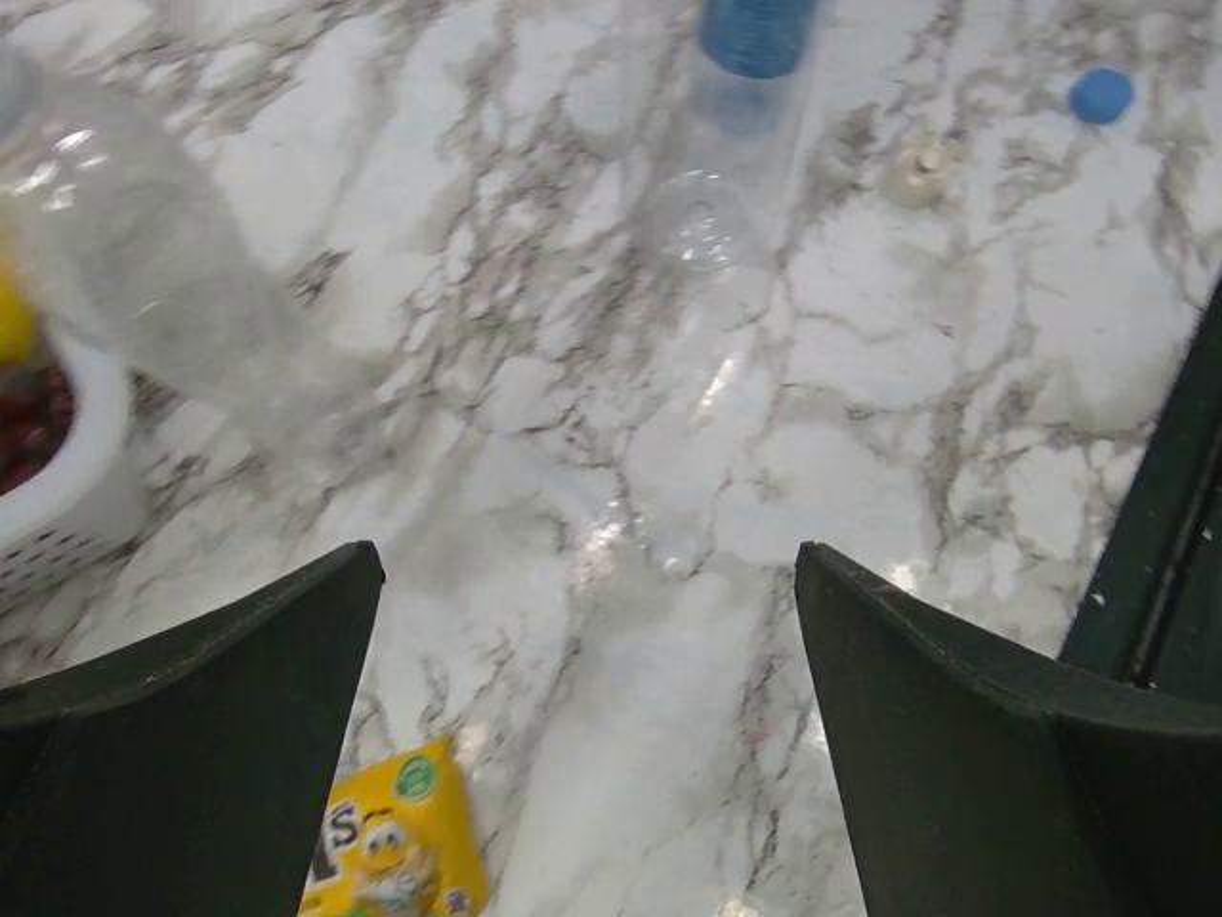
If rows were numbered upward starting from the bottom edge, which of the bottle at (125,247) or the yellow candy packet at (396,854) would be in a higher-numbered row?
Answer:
The bottle
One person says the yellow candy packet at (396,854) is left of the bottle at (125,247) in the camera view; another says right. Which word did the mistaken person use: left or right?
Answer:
Left
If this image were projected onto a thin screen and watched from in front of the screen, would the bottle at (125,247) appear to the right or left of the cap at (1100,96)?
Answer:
Left
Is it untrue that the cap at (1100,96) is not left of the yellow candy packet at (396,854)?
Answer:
No
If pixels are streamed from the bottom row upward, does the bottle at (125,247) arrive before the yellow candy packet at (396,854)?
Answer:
No
